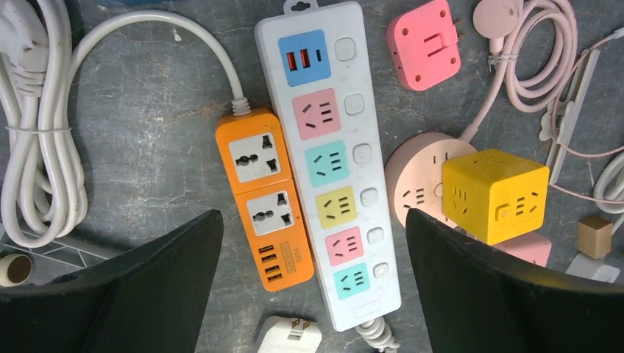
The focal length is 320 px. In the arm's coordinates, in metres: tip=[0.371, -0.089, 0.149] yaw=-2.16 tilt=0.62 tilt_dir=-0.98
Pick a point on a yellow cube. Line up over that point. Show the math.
Yellow cube: pixel (494, 183)
Spot straight below the gripper: (277, 160)
Offset right in the picture ≈ 0.158 m
Offset up in the picture ≈ -0.016 m
Picture right, in the arm's axes = (cos(yaw), sin(yaw)) = (cos(-2.16), sin(-2.16)) = (-0.556, -0.831)
Picture up, in the arm's axes = (-sin(yaw), cos(yaw)) = (0.831, -0.556)
Move = offset right * picture right + offset up * picture up = 0.158 * (-0.556, -0.831) + (-0.016) * (0.831, -0.556) = (-0.101, -0.122) m
Target = tip + move = (0.371, -0.089) + (-0.101, -0.122) = (0.270, -0.211) m
Distance to move = sqrt((-0.101)^2 + (-0.122)^2) = 0.158 m
Lined up before moving (within 0.02 m)? 0.158 >= 0.02, so no
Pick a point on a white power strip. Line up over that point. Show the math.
White power strip: pixel (310, 40)
Spot straight below the gripper: (277, 160)
Offset right in the picture ≈ 0.027 m
Offset up in the picture ≈ 0.088 m
Picture right, in the arm's axes = (cos(yaw), sin(yaw)) = (cos(-2.16), sin(-2.16)) = (-0.556, -0.831)
Picture up, in the arm's axes = (-sin(yaw), cos(yaw)) = (0.831, -0.556)
Move = offset right * picture right + offset up * picture up = 0.027 * (-0.556, -0.831) + 0.088 * (0.831, -0.556) = (0.058, -0.071) m
Target = tip + move = (0.371, -0.089) + (0.058, -0.071) = (0.429, -0.160) m
Distance to move = sqrt(0.058^2 + (-0.071)^2) = 0.092 m
Lined up before moving (within 0.02 m)? 0.092 >= 0.02, so no
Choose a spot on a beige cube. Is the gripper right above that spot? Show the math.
Beige cube: pixel (594, 227)
Spot straight below the gripper: (277, 160)
Offset right in the picture ≈ 0.407 m
Offset up in the picture ≈ -0.125 m
Picture right, in the arm's axes = (cos(yaw), sin(yaw)) = (cos(-2.16), sin(-2.16)) = (-0.556, -0.831)
Picture up, in the arm's axes = (-sin(yaw), cos(yaw)) = (0.831, -0.556)
Move = offset right * picture right + offset up * picture up = 0.407 * (-0.556, -0.831) + (-0.125) * (0.831, -0.556) = (-0.330, -0.269) m
Target = tip + move = (0.371, -0.089) + (-0.330, -0.269) = (0.041, -0.358) m
Distance to move = sqrt((-0.330)^2 + (-0.269)^2) = 0.426 m
Lined up (within 0.02 m)? 0.426 >= 0.02, so no
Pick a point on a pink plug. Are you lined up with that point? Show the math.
Pink plug: pixel (421, 34)
Spot straight below the gripper: (277, 160)
Offset right in the picture ≈ 0.125 m
Offset up in the picture ≈ 0.096 m
Picture right, in the arm's axes = (cos(yaw), sin(yaw)) = (cos(-2.16), sin(-2.16)) = (-0.556, -0.831)
Picture up, in the arm's axes = (-sin(yaw), cos(yaw)) = (0.831, -0.556)
Move = offset right * picture right + offset up * picture up = 0.125 * (-0.556, -0.831) + 0.096 * (0.831, -0.556) = (0.010, -0.157) m
Target = tip + move = (0.371, -0.089) + (0.010, -0.157) = (0.381, -0.246) m
Distance to move = sqrt(0.010^2 + (-0.157)^2) = 0.157 m
Lined up (within 0.02 m)? 0.157 >= 0.02, so no
